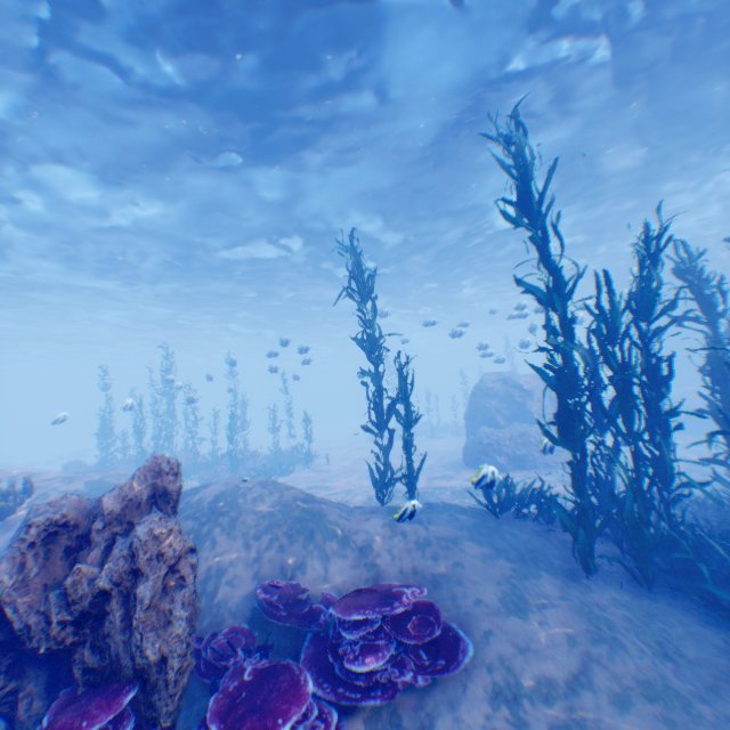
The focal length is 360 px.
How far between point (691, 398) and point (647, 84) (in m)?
19.0

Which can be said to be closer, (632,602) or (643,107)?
(632,602)

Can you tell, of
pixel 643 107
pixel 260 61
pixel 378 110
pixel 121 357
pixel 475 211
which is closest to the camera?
pixel 260 61

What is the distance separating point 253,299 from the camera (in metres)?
30.6

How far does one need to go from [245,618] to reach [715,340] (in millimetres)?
9642

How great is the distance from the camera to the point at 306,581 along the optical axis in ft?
18.5

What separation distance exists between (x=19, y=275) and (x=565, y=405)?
29893 mm

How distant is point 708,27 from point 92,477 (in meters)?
20.7

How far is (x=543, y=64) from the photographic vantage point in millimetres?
10445

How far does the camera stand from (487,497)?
7496 millimetres

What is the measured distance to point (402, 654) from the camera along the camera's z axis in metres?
4.33

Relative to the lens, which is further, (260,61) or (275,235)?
(275,235)

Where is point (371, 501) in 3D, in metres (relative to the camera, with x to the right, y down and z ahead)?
(0.21, 4.55, 12.20)

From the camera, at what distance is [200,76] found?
10031mm

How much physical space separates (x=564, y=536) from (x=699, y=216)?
2429 cm

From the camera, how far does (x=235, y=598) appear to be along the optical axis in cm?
537

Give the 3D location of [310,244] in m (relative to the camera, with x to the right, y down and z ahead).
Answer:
(-3.12, -6.93, 21.02)

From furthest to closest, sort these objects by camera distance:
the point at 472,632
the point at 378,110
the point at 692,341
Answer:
the point at 692,341 > the point at 378,110 > the point at 472,632

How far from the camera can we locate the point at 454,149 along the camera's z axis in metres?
13.8

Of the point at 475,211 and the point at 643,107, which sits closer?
the point at 643,107

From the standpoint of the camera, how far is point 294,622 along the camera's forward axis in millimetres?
4879

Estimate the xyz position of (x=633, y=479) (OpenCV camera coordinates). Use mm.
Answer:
(4082, 1742, 5547)

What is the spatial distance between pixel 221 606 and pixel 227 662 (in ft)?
3.93
